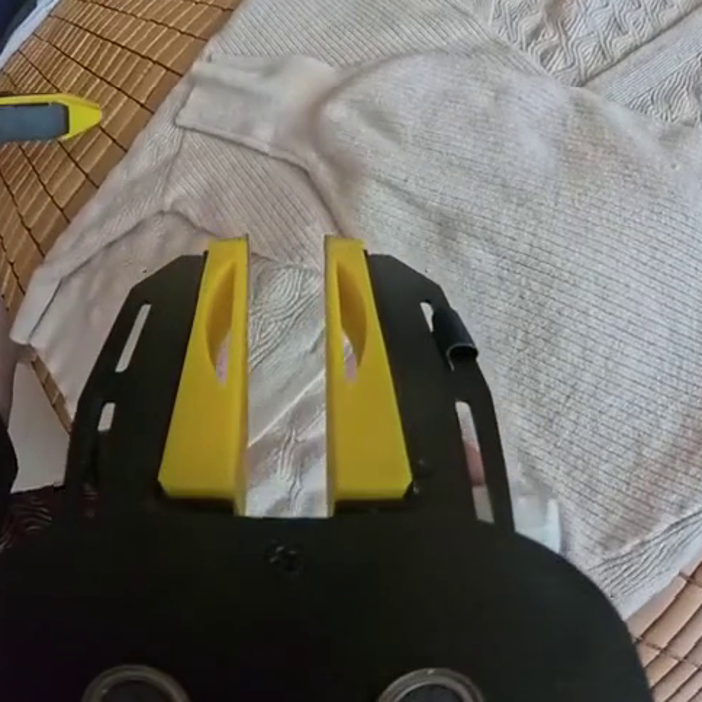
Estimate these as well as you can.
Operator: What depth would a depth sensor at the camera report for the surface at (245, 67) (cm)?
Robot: Close to 24.4 cm.
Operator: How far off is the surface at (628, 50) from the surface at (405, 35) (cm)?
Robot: Just about 15.4 cm.
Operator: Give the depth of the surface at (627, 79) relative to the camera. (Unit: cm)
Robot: It's about 18.1 cm away.
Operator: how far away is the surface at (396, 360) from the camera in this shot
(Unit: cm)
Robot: I'd estimate 8.4 cm.
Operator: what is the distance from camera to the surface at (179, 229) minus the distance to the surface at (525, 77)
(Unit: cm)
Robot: The surface at (179, 229) is farther by 5.0 cm.
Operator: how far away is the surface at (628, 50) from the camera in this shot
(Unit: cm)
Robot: Estimated at 18.0 cm.
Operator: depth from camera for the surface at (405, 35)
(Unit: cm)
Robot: Roughly 21.4 cm from the viewpoint.
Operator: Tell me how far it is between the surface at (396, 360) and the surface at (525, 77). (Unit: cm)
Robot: Roughly 22.0 cm in a straight line.
